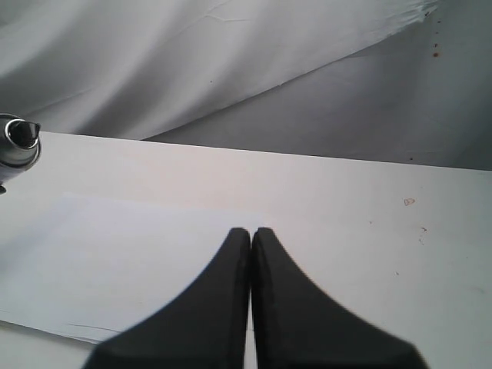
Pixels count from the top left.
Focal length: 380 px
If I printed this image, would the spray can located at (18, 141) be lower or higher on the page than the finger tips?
higher
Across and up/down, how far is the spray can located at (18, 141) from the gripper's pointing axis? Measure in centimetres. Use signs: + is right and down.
[-21.6, 3.0]
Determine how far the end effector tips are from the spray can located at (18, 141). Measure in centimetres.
33.5
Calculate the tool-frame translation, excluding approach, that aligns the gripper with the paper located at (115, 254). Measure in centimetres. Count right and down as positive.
[-15.1, 17.9]
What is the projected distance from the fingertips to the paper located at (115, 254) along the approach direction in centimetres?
28.7
